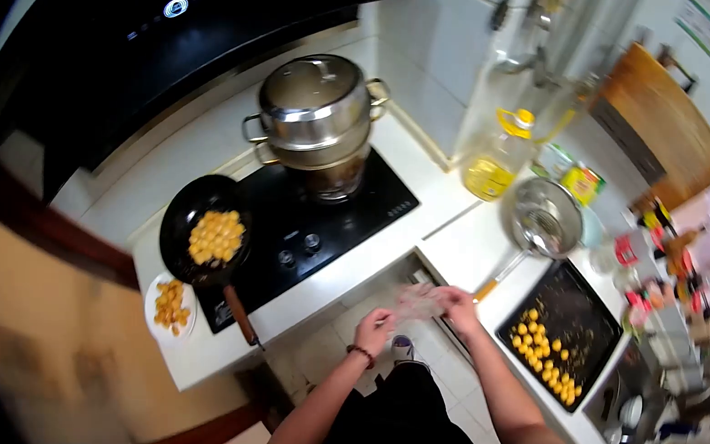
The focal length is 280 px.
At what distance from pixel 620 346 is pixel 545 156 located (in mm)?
760

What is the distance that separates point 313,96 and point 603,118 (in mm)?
748

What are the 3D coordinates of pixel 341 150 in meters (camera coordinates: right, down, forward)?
(-0.035, -0.170, 0.653)

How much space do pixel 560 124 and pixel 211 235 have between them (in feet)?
3.803

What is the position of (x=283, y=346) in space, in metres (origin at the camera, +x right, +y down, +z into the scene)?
(-0.383, 0.643, 1.328)

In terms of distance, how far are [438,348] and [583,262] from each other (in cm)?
94.5

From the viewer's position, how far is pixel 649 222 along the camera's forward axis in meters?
0.547

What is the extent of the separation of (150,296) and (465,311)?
994 millimetres

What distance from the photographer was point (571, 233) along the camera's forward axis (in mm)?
708

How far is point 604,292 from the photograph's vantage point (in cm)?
66.8

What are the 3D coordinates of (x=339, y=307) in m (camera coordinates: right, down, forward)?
(-0.082, 0.429, 1.358)

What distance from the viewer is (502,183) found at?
74.6 centimetres

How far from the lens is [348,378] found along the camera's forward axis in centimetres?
45.1

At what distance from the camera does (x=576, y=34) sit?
0.410 meters

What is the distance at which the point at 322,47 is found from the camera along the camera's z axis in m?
0.722

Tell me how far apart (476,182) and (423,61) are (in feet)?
1.393

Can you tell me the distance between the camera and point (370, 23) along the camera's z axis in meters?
0.750

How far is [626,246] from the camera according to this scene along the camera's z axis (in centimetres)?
55.1
